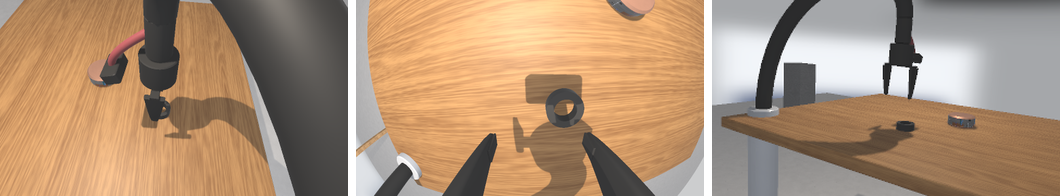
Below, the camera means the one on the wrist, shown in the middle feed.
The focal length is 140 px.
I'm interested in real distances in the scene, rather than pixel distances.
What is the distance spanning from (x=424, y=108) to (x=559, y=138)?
24.9 centimetres

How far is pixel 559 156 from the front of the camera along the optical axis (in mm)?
234

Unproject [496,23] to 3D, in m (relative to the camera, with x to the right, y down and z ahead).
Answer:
(-0.044, -0.101, 0.169)

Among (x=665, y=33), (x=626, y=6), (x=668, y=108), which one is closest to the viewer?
(x=626, y=6)

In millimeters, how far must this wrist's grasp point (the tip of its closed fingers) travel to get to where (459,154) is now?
208

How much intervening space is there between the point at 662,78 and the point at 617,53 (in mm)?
120

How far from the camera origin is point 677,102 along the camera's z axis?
19.4cm

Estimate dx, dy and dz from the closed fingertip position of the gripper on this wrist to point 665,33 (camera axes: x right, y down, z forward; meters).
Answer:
(0.237, -0.152, 0.036)

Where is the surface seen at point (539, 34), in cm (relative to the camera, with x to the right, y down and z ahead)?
(1.2, -8.3, 17.3)

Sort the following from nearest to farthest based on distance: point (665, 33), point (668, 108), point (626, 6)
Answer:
point (626, 6)
point (665, 33)
point (668, 108)

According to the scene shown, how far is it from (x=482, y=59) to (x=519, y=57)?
0.053m

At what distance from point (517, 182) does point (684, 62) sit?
1.464 feet

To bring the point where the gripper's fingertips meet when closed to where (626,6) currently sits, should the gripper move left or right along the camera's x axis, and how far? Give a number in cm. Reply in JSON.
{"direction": "right", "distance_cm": 11.5}

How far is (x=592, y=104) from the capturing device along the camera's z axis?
0.662 ft

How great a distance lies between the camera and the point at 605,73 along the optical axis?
0.186 m

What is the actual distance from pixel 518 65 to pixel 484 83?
57 mm

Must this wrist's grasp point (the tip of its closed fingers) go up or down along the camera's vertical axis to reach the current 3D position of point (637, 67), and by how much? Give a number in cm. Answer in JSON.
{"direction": "up", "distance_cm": 8.5}

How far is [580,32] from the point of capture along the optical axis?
0.170 m

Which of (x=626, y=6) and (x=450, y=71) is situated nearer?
(x=626, y=6)

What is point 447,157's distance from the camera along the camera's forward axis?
0.249 metres

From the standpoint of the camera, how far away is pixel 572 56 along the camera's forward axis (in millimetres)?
181

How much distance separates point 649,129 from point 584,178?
173mm

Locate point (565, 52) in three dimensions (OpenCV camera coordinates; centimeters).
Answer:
(4.7, -6.1, 18.0)

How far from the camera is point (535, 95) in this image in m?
0.200

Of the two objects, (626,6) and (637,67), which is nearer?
(626,6)

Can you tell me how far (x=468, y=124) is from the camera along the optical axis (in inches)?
8.65
